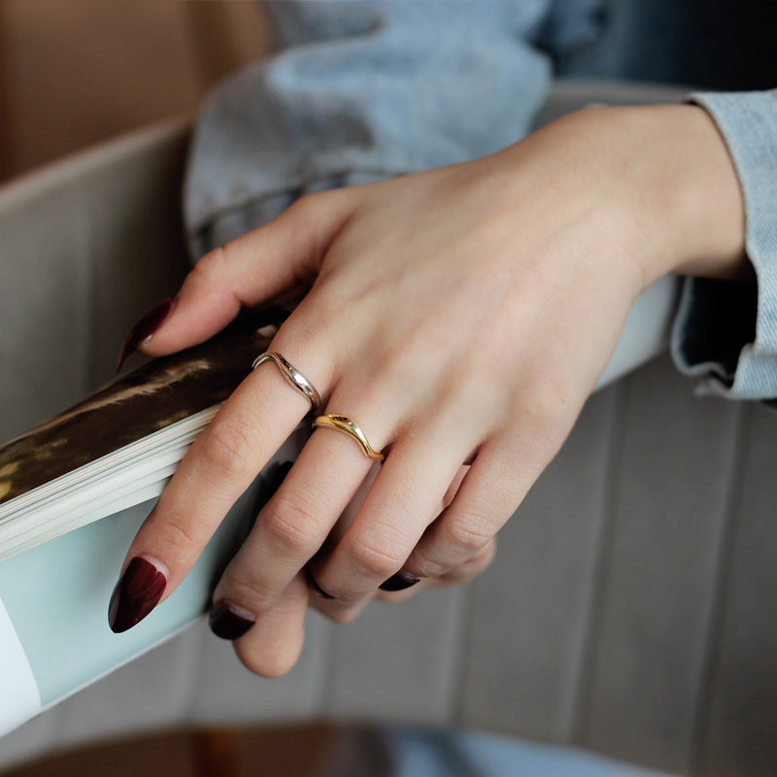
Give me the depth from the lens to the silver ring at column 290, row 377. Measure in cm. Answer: approx. 28.8 centimeters
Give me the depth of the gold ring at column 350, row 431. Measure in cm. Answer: approx. 28.3 centimeters
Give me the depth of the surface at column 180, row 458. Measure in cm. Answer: approx. 28.7 centimeters
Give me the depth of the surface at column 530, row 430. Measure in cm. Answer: approx. 29.5 centimeters
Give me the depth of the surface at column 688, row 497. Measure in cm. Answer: approx. 43.1 centimeters
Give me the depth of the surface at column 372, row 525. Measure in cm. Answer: approx. 28.4 centimeters
